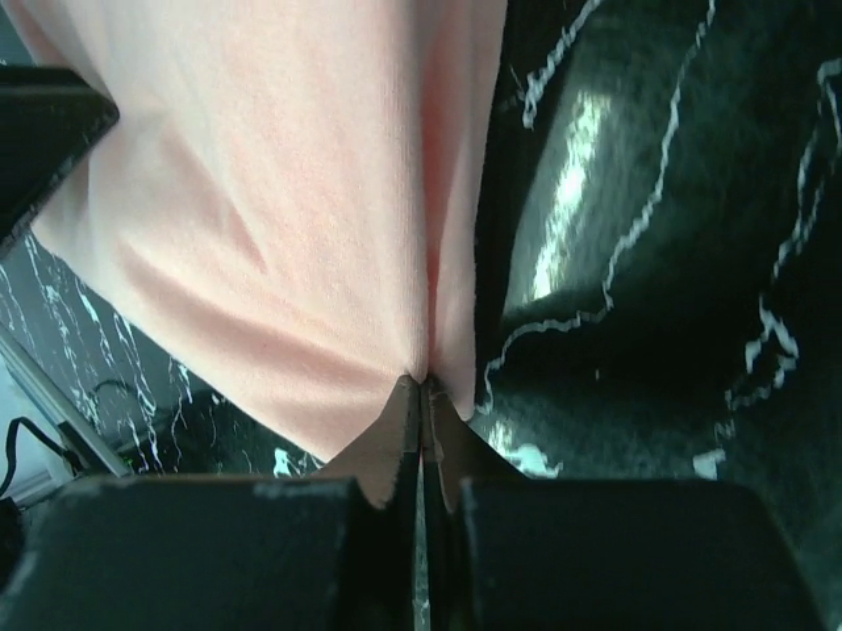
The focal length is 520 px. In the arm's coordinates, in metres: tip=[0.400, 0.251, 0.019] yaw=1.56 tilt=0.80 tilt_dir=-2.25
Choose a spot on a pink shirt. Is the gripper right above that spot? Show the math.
Pink shirt: pixel (290, 172)
Where the gripper would land: (441, 374)
Offset right in the image ≈ -0.046 m
Offset up in the image ≈ 0.058 m
Image right, in the arm's axes = (cos(yaw), sin(yaw)) = (cos(1.56), sin(1.56)) = (0.011, 1.000)
Image up, in the arm's axes = (-sin(yaw), cos(yaw)) = (-1.000, 0.011)
Move = offset right × image right + offset up × image up = -0.046 × (0.011, 1.000) + 0.058 × (-1.000, 0.011) = (-0.059, -0.045) m
Target = tip + move = (0.400, 0.251) + (-0.059, -0.045) = (0.341, 0.206) m
Length of the move = √((-0.059)² + (-0.045)²) = 0.074 m
Lined up (within 0.02 m)? 0.074 ≥ 0.02, so no
